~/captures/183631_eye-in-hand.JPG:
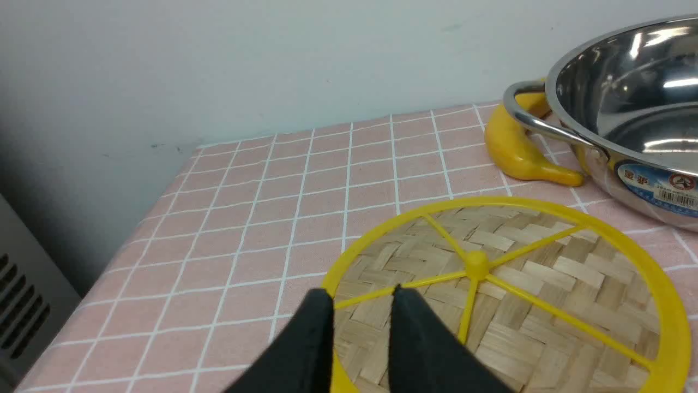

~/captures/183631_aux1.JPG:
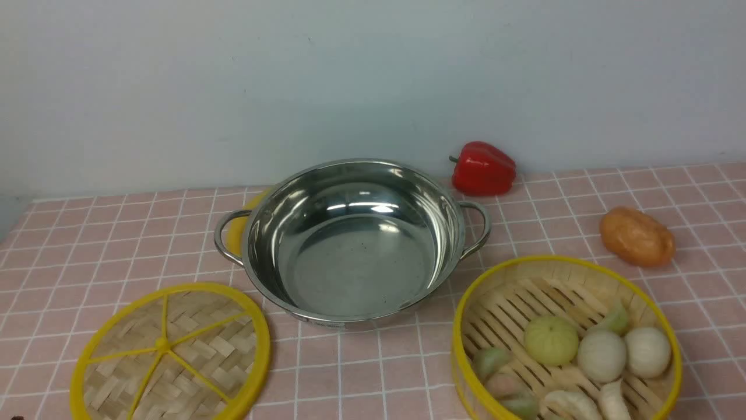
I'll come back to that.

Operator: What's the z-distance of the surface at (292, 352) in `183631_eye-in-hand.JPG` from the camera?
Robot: About 0.085 m.
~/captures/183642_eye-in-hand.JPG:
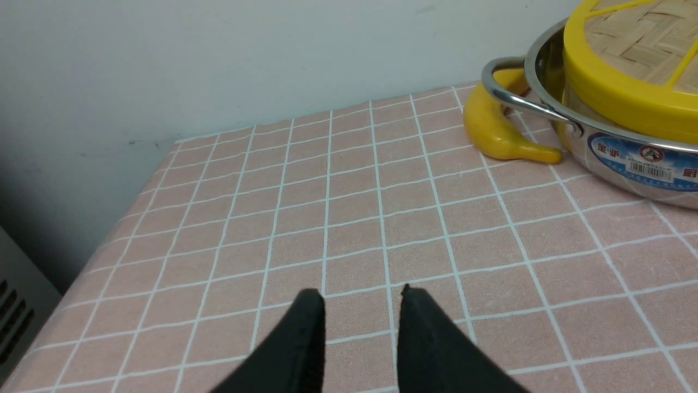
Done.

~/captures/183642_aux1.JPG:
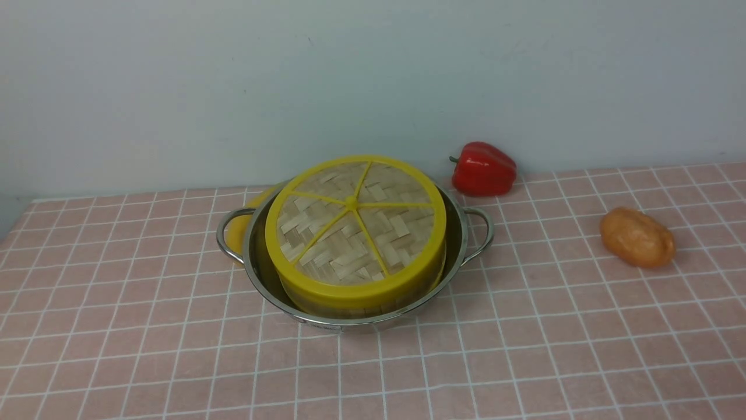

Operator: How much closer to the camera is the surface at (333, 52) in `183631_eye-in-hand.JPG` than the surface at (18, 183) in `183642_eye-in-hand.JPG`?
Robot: 0.122 m.
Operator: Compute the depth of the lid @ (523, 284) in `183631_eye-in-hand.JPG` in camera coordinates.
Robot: About 0.294 m.
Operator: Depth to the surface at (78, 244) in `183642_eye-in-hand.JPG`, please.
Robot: About 0.719 m.
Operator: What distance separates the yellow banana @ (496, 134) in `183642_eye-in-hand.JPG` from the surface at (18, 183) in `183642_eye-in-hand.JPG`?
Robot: About 0.612 m.
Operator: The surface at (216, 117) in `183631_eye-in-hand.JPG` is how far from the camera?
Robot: About 0.588 m.
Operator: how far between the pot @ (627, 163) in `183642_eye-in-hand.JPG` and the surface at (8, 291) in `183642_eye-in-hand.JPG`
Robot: About 0.614 m.
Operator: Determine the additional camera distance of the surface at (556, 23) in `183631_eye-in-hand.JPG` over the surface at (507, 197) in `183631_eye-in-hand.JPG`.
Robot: About 0.113 m.
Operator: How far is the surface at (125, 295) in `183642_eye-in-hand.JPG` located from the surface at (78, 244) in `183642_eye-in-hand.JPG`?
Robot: About 0.396 m.
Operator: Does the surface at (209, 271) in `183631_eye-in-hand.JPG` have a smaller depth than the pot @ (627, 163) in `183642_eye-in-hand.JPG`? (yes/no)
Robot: No.
